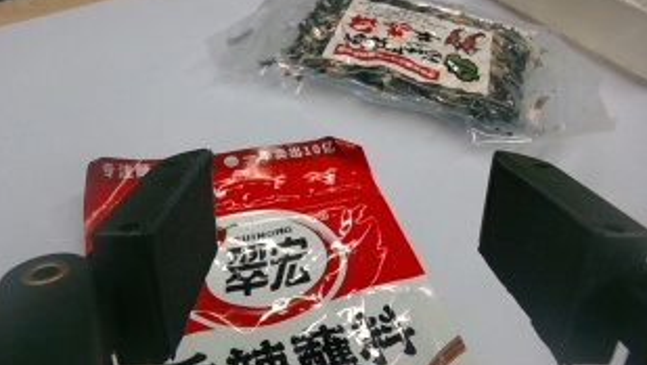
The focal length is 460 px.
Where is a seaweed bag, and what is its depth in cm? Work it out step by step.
Position in the image: (346, 32)
Edges: (257, 12), (603, 112)
Span in the image = sqrt((603 - 257)^2 + (112 - 12)^2) = 360 px
Actual span: about 26.8 cm
Depth = focal length * actual span / span in the image = 460 * 26.8 / 360 = 34.2 cm
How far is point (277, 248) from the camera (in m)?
0.232
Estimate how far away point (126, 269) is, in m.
0.075
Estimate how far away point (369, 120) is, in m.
0.307
